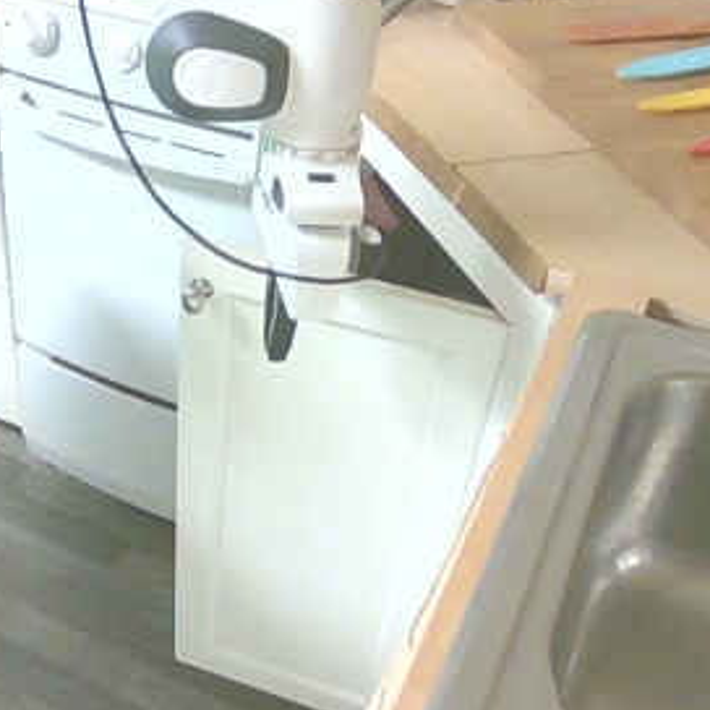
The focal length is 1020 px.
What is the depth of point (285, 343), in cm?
93.3
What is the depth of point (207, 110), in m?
0.77
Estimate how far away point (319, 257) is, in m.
0.79
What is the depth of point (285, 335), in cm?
92.6
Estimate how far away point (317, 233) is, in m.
0.79
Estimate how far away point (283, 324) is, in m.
0.92
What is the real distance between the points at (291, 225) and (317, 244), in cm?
2.5
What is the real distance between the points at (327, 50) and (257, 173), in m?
0.12
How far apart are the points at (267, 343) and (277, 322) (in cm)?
2.6
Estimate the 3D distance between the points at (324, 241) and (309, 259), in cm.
1.8
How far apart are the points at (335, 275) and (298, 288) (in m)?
0.03
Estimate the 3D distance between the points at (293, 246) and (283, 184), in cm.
4.9
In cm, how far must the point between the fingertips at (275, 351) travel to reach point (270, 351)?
1.3
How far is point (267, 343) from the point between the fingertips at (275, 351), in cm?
2.2
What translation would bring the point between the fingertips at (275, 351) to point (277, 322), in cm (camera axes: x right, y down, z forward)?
0.0, -2.6, -3.5
